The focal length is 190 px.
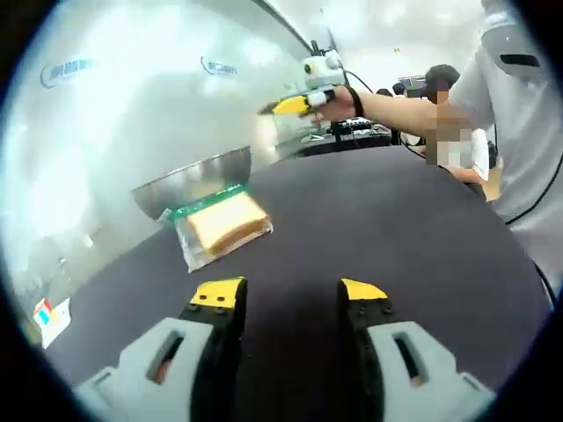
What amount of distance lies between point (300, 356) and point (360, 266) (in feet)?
0.337

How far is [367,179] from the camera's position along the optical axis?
407 millimetres

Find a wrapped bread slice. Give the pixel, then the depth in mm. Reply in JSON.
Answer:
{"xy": [222, 229], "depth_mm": 229}

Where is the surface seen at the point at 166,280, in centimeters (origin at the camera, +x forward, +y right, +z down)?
(20.7, -17.0, 10.6)

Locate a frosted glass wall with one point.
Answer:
(132, 105)

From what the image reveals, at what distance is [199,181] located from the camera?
248 mm

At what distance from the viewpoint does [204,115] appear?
59.1 cm

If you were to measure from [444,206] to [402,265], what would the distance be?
0.506 ft

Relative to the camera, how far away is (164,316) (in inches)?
5.59

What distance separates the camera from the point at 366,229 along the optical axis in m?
0.223

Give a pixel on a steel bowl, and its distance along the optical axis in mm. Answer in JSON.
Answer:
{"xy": [195, 178], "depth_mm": 244}

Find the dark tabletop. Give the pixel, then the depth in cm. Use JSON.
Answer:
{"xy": [396, 229], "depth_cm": 20.2}

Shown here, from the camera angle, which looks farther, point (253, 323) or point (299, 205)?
point (299, 205)

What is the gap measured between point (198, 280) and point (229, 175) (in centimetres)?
16.6

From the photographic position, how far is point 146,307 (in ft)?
0.513

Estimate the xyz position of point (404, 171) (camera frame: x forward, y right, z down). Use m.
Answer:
(0.396, 0.293, -0.085)

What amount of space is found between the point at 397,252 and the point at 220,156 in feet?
0.869

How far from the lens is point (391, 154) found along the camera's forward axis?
61.8cm

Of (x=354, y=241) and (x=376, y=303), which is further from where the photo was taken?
(x=354, y=241)

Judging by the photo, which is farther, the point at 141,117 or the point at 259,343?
the point at 141,117

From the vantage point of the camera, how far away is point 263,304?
150mm
